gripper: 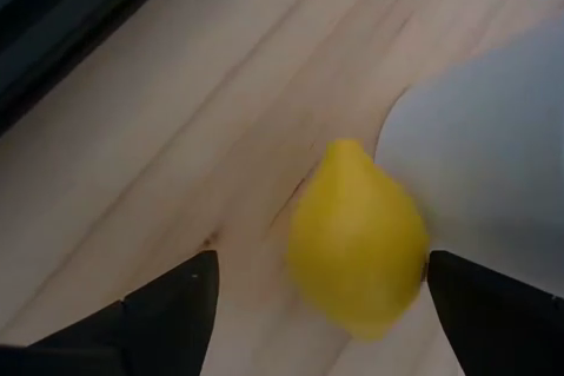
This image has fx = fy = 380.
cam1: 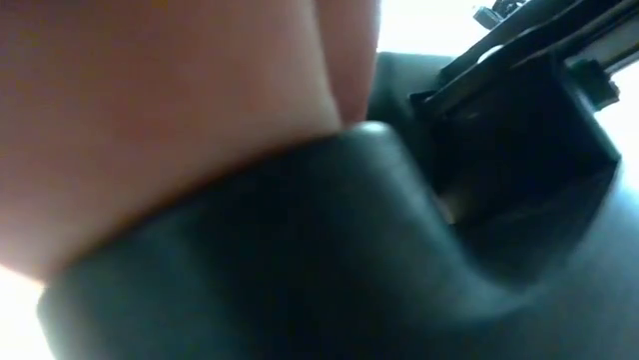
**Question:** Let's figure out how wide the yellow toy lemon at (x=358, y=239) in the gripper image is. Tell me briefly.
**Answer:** My estimate is 4.4 cm.

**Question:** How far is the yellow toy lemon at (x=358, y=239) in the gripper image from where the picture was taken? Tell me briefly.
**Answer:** The yellow toy lemon at (x=358, y=239) in the gripper image sits about 10.7 cm away.

